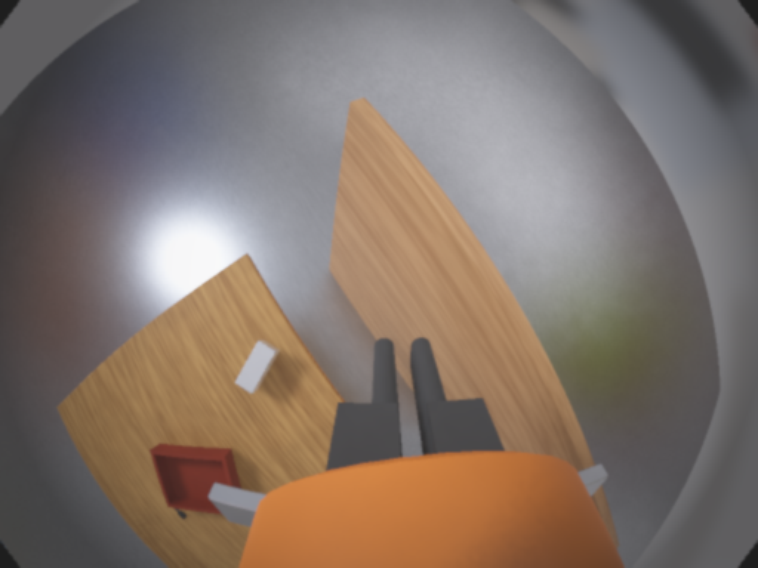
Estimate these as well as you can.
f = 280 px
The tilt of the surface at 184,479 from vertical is 90°.
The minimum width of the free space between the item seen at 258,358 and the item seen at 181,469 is 12.7 centimetres.
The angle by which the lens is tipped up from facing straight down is 15°.
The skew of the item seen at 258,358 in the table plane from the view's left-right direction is 60°.
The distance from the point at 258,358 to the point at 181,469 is 29.1 centimetres.
